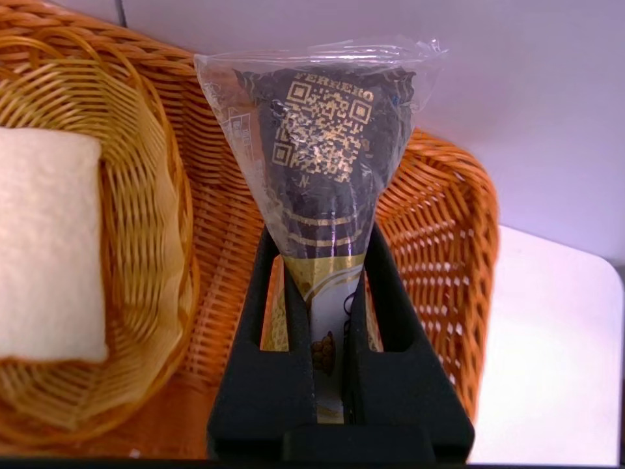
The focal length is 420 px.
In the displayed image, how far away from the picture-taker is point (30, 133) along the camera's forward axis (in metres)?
0.18

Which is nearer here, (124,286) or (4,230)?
(4,230)

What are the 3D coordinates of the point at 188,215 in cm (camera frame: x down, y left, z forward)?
(-0.8, 5.7, 19.0)

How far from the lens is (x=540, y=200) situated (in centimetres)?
29.8

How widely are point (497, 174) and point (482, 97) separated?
8.1 centimetres

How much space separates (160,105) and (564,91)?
182 millimetres

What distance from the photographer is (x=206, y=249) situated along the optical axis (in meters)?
0.26

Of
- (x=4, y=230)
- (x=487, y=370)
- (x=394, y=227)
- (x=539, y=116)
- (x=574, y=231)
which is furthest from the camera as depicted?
(x=574, y=231)

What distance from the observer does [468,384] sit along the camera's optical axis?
0.21m

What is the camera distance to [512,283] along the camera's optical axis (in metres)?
0.34

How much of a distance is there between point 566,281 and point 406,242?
17.0 cm

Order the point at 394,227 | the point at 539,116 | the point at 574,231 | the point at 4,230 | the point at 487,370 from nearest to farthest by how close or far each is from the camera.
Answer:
the point at 4,230
the point at 539,116
the point at 394,227
the point at 487,370
the point at 574,231

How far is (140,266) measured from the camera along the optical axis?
0.19m

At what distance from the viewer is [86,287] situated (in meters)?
0.18

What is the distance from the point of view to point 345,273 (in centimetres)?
8.0

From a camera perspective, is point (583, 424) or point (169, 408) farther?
point (583, 424)

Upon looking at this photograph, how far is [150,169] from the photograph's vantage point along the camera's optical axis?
0.639 feet

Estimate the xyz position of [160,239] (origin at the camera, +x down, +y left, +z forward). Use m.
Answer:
(0.002, 0.071, 0.190)

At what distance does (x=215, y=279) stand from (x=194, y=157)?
0.250 ft

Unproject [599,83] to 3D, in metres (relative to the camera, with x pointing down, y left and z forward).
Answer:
(-0.063, -0.120, 0.187)

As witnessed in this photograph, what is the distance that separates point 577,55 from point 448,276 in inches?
4.59

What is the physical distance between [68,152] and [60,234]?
40 mm

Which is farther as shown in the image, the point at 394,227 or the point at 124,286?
the point at 394,227
